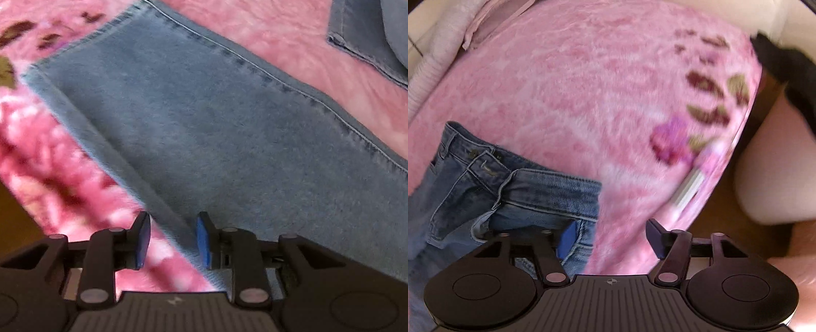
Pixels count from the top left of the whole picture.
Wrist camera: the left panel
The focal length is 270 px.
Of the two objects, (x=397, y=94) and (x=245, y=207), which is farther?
(x=397, y=94)

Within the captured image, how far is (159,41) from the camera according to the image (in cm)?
23.5

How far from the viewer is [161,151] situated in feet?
0.63

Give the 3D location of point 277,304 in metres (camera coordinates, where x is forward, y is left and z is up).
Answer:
(0.062, -0.019, -0.035)

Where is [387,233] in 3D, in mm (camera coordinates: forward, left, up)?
(179, -149, -55)

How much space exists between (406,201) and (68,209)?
0.900ft

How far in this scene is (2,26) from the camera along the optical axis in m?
0.24

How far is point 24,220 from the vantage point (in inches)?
28.06

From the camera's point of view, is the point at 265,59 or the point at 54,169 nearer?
the point at 54,169

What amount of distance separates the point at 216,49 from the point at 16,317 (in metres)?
0.24

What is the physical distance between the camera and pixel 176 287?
6.53 inches

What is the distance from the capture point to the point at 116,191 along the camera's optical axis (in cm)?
18.3

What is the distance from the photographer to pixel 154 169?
186 mm

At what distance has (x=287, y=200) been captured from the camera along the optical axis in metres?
0.18

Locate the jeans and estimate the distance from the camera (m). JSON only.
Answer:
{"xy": [216, 123], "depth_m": 0.204}

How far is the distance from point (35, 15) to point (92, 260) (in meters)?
0.32

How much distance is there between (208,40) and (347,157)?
0.16 metres

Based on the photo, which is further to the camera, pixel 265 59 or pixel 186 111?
pixel 265 59
